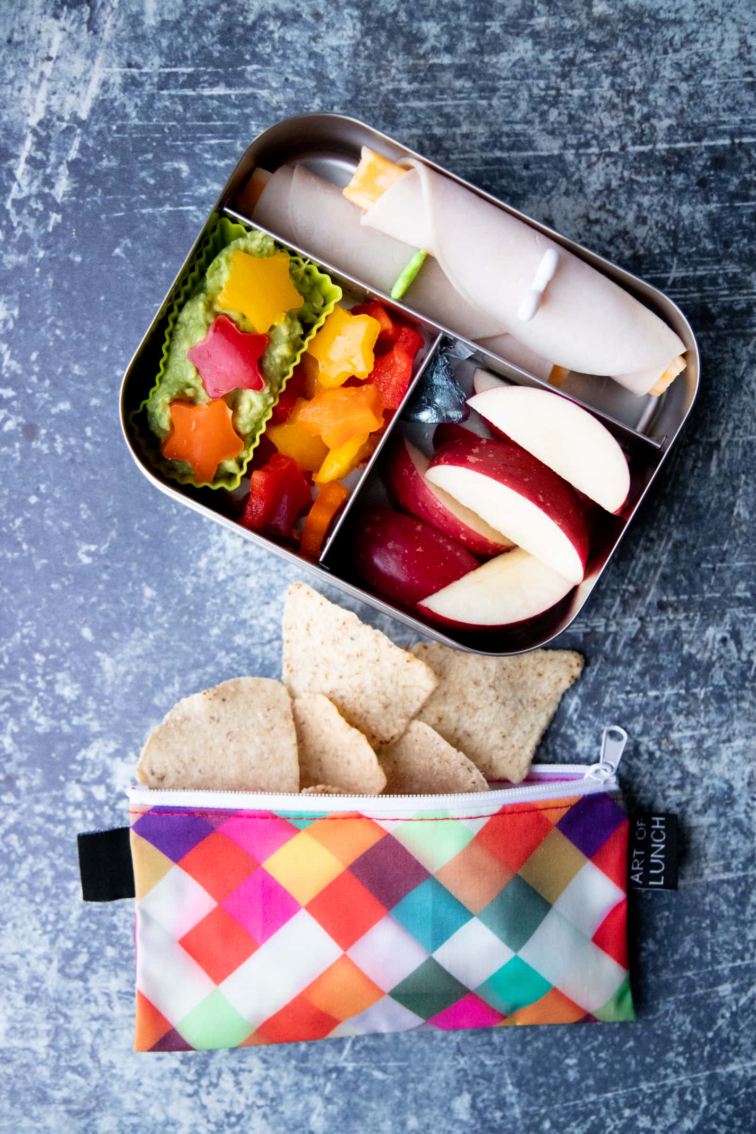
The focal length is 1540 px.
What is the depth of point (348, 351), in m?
0.560
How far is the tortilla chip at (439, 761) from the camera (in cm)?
58.6
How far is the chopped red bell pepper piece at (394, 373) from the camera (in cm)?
56.6
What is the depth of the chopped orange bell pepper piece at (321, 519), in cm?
56.7
